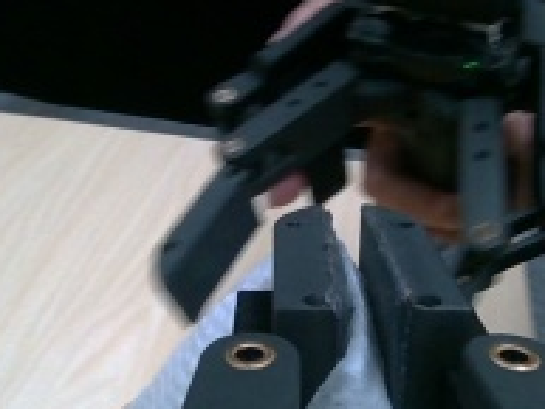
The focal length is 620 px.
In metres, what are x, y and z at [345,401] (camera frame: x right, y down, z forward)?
(0.010, 0.026, 0.080)

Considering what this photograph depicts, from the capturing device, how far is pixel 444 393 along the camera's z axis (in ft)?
0.254

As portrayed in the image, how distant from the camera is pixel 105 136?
0.560 metres

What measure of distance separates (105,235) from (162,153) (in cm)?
11.7

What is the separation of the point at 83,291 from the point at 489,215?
11.96 inches

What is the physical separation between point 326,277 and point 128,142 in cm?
49.0

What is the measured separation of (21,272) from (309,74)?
0.906 feet

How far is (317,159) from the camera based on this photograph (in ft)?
0.685

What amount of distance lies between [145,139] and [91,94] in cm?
46.7

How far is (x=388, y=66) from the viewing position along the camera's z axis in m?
0.198

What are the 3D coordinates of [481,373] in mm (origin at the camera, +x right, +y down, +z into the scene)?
(23, 19, 66)

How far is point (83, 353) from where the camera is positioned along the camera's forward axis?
0.354 m

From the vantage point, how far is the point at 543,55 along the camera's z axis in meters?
0.186

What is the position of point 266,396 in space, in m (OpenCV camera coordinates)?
(-0.001, 0.020, 0.063)

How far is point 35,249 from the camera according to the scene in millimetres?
429

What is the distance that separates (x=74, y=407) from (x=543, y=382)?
305 mm

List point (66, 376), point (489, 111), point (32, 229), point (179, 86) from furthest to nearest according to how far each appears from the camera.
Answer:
point (179, 86) → point (32, 229) → point (66, 376) → point (489, 111)

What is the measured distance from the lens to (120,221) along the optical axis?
45.6 cm

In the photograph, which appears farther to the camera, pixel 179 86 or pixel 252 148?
pixel 179 86

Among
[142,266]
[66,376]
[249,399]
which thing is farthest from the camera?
[142,266]

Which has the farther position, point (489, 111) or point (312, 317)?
point (489, 111)

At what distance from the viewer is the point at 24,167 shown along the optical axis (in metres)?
0.516

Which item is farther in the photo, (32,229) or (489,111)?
(32,229)
